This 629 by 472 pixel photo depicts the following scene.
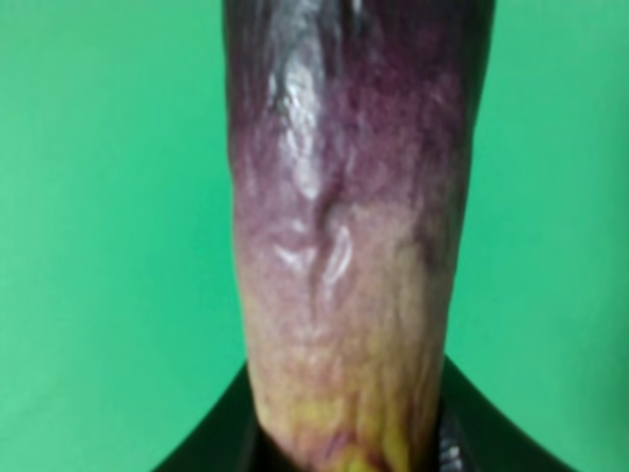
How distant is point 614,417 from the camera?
0.250 m

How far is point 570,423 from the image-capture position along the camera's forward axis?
0.826 feet

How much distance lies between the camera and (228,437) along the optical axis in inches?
3.01

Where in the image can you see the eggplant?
(355,226)

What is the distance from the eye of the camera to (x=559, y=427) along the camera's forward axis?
252 mm
